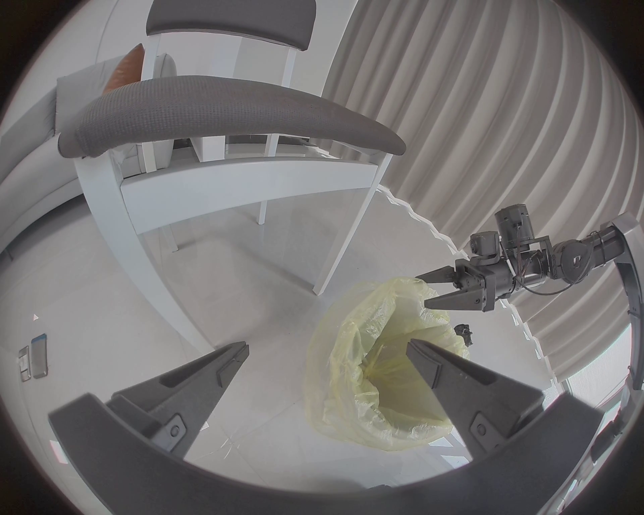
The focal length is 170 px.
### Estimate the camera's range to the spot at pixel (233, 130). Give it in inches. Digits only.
3.2

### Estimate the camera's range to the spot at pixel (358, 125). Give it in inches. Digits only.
5.6

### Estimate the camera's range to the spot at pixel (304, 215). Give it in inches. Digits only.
31.6

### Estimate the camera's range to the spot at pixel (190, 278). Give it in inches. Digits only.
17.0

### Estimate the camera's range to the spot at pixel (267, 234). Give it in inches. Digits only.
25.5

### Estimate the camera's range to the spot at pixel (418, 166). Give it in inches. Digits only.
43.4

